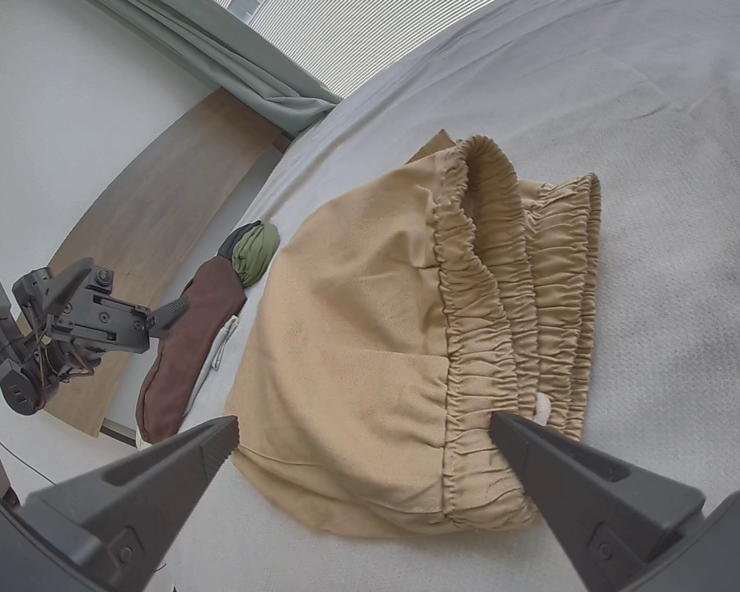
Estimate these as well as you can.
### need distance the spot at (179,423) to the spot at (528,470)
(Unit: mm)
471 mm.

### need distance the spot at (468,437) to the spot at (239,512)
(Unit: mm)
202 mm.

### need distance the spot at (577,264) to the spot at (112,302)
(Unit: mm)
358 mm.

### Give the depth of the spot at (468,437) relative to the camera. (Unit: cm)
9.6 cm.

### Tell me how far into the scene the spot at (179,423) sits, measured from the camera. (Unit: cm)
35.0 cm.

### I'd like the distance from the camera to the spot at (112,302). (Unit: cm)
20.5 cm.

